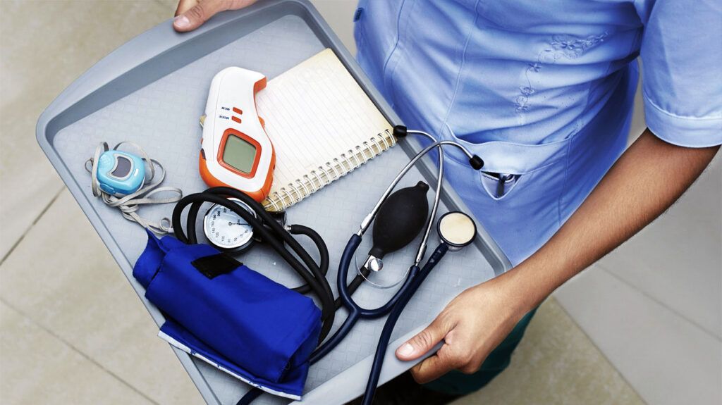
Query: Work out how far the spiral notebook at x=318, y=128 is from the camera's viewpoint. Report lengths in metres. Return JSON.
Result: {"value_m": 0.971}
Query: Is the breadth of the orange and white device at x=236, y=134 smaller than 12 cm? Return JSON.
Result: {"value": true}
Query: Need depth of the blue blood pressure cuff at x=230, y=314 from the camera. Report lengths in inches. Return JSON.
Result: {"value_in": 33.8}
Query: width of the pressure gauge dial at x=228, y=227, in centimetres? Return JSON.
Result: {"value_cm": 4.9}
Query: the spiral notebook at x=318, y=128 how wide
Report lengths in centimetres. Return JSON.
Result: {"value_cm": 13.3}
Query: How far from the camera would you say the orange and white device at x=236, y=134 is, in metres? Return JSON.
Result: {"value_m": 0.935}
